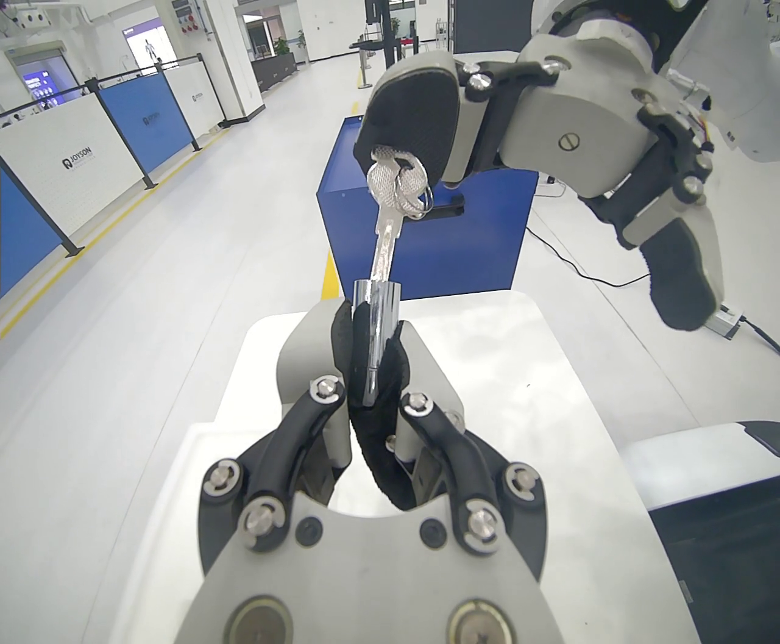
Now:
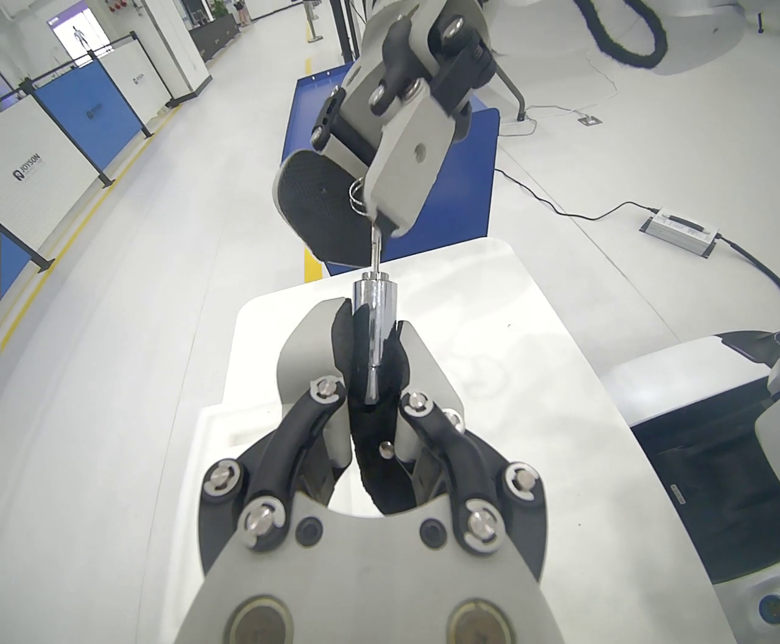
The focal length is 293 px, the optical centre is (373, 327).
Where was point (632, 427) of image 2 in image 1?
[647, 510]
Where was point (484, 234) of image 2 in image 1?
[508, 287]
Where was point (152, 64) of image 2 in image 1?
[212, 85]
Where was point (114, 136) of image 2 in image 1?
[165, 144]
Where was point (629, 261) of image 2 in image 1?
[650, 332]
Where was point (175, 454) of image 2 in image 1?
[157, 462]
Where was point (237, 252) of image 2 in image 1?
[259, 268]
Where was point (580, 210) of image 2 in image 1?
[603, 275]
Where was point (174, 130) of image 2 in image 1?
[222, 148]
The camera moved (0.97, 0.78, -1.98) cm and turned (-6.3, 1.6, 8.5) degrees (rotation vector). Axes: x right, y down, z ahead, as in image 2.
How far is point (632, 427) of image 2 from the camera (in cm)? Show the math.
Same point in image 1: (647, 510)
Lens distortion: too large to triangulate
Depth by eye ≈ 57.8 cm
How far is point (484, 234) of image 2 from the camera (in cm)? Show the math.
Same point in image 1: (508, 287)
Lens distortion: small
With the camera's turn undone = (508, 287) rotated by (6.3, -1.6, -8.5) degrees = (492, 235)
Parallax in x = 492 − 484 = 8 px, too small to triangulate
Depth by eye ≈ 67.5 cm
